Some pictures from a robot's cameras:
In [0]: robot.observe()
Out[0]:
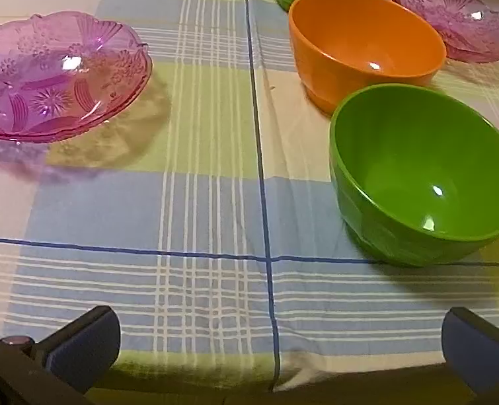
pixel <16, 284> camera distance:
30.3 cm
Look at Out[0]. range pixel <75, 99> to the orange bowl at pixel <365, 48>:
29.0 cm
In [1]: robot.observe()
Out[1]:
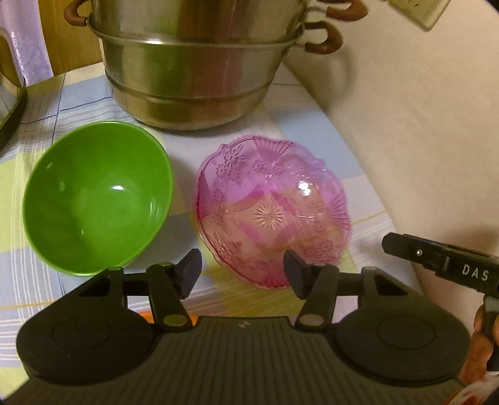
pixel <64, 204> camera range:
19.1 cm
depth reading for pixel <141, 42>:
17.2 cm
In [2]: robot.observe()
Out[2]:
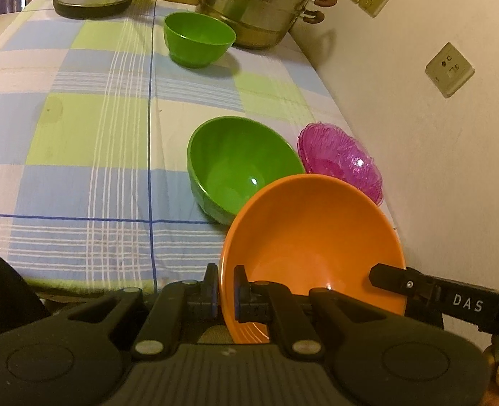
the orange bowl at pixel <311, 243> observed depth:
22.4 cm
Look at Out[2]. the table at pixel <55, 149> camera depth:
28.7 cm
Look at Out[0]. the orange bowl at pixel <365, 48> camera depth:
47.9 cm
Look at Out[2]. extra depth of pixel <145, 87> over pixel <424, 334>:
35.2 cm
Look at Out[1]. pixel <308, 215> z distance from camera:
27.9 cm
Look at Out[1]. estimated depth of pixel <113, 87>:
24.3 cm
